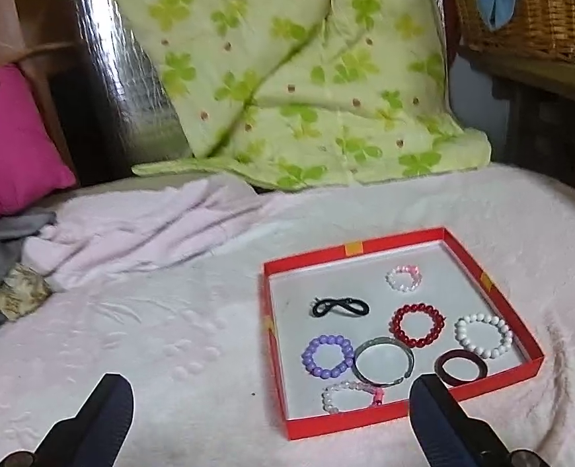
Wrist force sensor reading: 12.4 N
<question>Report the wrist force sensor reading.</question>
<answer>12.4 N</answer>
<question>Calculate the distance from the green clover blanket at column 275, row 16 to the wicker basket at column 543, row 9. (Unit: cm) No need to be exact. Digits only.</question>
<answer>62</answer>
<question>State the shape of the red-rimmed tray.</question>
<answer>The tray is roughly rectangular.</answer>
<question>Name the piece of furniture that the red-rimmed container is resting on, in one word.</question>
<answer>Bed</answer>
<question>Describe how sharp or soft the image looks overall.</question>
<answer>The image looks somewhat soft, with fine details smoothed over.</answer>
